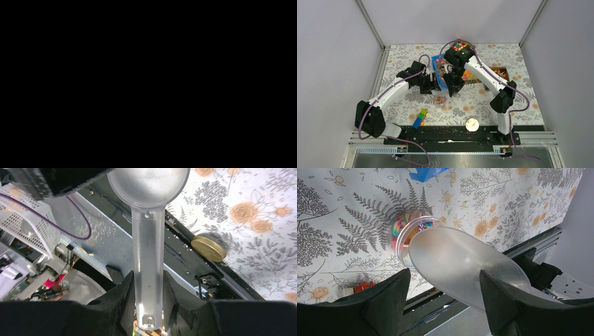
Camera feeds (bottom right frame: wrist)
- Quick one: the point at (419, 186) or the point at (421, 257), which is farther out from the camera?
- The point at (419, 186).
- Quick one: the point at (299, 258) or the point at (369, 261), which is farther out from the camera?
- The point at (369, 261).
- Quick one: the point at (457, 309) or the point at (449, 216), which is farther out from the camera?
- The point at (457, 309).
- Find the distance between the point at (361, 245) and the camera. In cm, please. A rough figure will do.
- 22 cm.
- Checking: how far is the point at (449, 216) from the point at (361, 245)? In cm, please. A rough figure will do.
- 16 cm.
